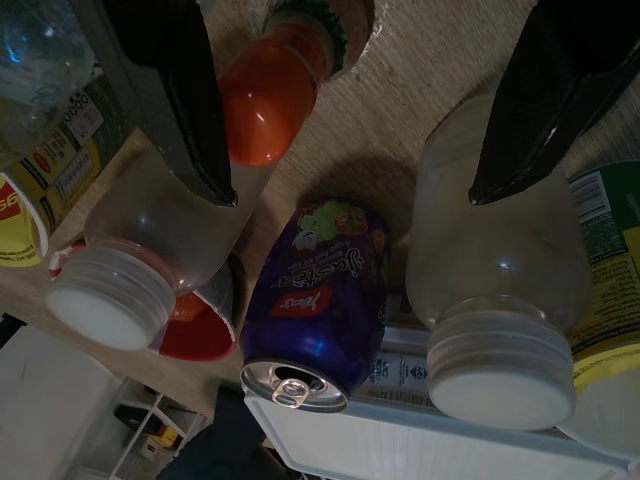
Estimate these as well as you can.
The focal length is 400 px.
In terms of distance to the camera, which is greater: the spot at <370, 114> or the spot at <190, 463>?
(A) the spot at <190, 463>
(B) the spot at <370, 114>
A
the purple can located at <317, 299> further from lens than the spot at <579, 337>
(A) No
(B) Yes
B
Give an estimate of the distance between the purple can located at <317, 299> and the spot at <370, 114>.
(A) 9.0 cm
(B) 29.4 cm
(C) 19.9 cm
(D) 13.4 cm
A
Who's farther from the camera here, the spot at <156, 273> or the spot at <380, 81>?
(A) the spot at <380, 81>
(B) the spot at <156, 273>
A
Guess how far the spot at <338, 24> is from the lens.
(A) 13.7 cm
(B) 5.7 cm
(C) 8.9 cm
A
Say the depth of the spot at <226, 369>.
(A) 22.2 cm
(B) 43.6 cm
B
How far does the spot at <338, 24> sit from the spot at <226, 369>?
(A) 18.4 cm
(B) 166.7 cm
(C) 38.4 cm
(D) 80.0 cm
C
